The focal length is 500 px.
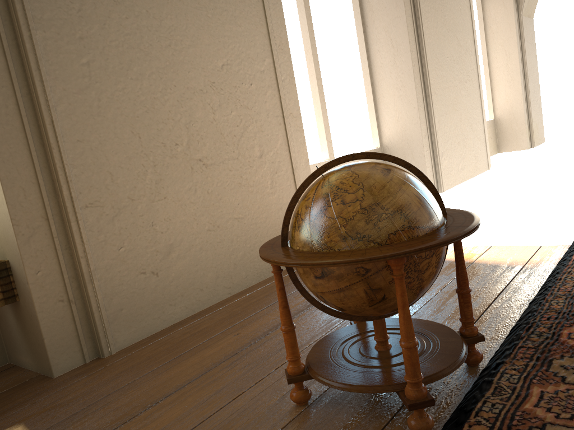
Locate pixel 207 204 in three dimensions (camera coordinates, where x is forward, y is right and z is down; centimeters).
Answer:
(540, -87, -22)

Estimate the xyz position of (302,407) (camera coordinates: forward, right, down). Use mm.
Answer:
(3000, 93, 1102)

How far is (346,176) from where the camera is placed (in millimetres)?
2698

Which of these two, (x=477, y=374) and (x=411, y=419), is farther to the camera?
(x=477, y=374)

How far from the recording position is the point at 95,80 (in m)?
4.44

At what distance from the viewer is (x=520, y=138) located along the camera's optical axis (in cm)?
1605

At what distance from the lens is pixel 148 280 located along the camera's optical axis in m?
4.79

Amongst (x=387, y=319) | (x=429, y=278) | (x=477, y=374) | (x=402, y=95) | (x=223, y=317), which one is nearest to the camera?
(x=429, y=278)

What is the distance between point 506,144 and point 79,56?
1508cm

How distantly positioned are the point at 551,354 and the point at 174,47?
4358mm

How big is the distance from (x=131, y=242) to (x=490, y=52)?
49.3 ft

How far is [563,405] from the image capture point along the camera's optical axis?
252 cm

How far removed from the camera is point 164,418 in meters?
3.16

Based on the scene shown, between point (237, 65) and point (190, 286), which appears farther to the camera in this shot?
point (237, 65)

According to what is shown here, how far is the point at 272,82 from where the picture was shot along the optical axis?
6305mm

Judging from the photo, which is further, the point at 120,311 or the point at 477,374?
the point at 120,311

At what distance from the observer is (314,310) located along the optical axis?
4651 mm

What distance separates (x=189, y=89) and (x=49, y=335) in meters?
2.78

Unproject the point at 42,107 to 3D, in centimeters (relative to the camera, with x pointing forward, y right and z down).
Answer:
(408, -200, -96)

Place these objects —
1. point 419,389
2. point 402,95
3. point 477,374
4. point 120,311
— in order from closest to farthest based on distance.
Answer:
point 419,389
point 477,374
point 120,311
point 402,95

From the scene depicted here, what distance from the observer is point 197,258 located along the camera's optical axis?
5.27 m

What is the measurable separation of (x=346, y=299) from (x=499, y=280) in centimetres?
250

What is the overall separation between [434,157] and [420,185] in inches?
313
